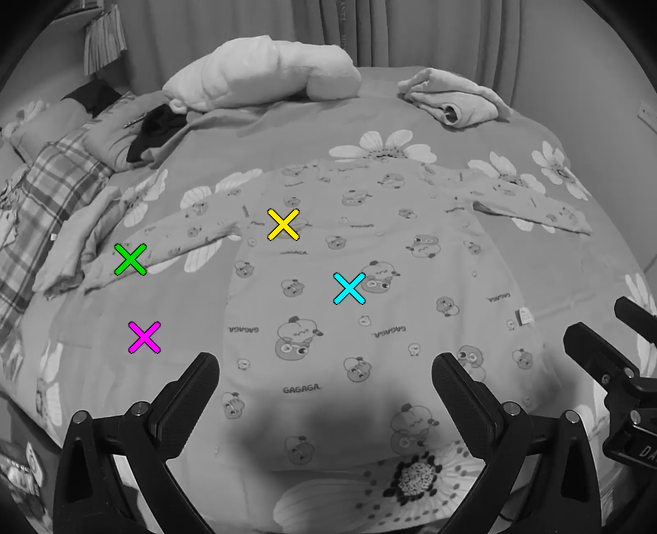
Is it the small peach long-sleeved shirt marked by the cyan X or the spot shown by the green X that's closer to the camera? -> The small peach long-sleeved shirt marked by the cyan X.
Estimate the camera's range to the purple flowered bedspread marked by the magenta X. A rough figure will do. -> 25 cm.
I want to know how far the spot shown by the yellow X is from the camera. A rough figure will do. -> 34 cm.
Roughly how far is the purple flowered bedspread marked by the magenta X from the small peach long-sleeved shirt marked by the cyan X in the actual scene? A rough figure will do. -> 26 cm.
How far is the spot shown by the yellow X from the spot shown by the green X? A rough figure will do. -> 28 cm.
